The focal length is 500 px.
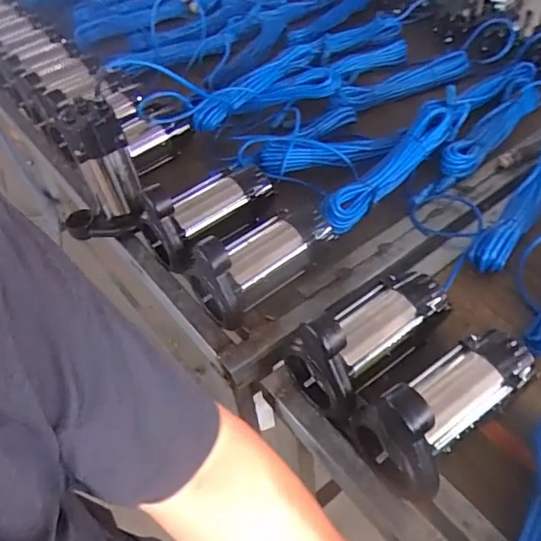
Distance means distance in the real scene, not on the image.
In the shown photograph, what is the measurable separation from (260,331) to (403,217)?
0.347 metres

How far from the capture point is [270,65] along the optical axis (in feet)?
3.743

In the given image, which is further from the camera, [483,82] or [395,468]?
[483,82]

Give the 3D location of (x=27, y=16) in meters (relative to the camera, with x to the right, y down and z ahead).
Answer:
(-0.666, -0.697, 1.367)

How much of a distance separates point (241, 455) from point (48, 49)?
1316 mm

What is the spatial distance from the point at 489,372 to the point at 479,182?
18.20 inches

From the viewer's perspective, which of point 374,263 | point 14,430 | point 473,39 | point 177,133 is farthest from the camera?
point 473,39

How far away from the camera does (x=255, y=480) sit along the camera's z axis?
1.286 ft

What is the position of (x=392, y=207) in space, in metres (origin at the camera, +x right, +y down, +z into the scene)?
(0.226, -0.116, 0.920)

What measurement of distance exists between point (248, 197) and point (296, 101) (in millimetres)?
376

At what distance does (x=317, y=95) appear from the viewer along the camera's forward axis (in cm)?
111.9

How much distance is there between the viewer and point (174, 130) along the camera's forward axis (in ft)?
3.438

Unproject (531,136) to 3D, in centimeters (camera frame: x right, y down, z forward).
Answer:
(52.8, -27.0, 100.7)

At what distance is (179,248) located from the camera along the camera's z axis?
817 mm

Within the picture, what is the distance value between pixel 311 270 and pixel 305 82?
1.700 feet

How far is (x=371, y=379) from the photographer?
2.257 feet

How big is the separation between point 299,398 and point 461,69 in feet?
2.960

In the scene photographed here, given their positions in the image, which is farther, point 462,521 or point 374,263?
point 374,263

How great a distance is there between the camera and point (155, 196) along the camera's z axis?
30.71 inches

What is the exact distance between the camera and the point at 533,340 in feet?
2.269

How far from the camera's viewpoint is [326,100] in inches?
44.07

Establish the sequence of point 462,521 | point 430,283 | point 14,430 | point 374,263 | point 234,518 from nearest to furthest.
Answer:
point 14,430 < point 234,518 < point 462,521 < point 430,283 < point 374,263

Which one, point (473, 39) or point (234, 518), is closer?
point (234, 518)
